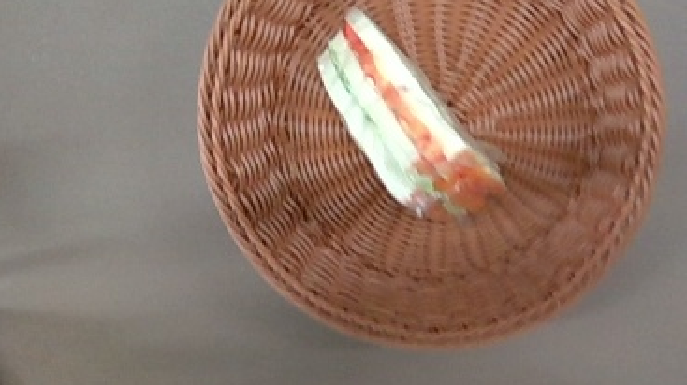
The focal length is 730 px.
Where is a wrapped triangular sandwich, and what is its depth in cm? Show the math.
Position in the image: (407, 120)
Edge pixels: (364, 151), (435, 93)
Apparent span = sqrt((435 - 364)^2 + (151 - 93)^2) = 92 px
Physical span: about 5.1 cm
Distance from the camera = focal length * physical span / apparent span = 730 * 5.1 / 92 = 40.5 cm
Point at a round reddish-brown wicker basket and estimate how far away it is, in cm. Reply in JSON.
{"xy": [598, 212], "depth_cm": 49.1}
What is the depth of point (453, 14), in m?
0.477
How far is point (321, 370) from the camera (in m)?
0.568
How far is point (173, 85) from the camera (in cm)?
49.9
